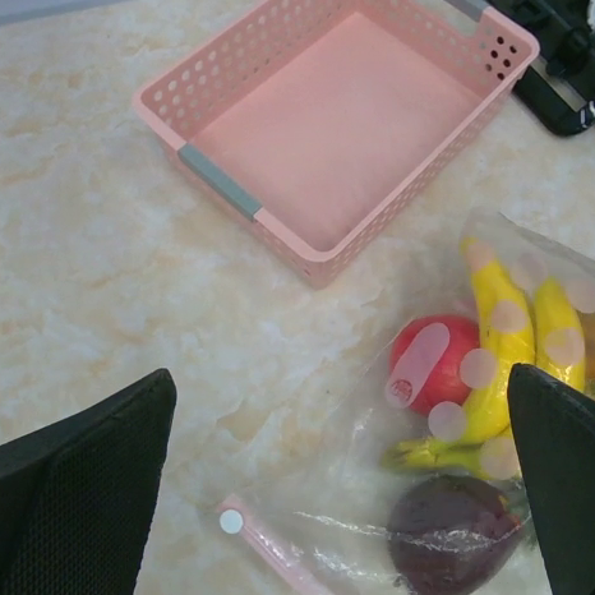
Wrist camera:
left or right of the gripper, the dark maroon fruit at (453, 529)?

right

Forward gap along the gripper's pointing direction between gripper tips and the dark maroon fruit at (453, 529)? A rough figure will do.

about 4 cm

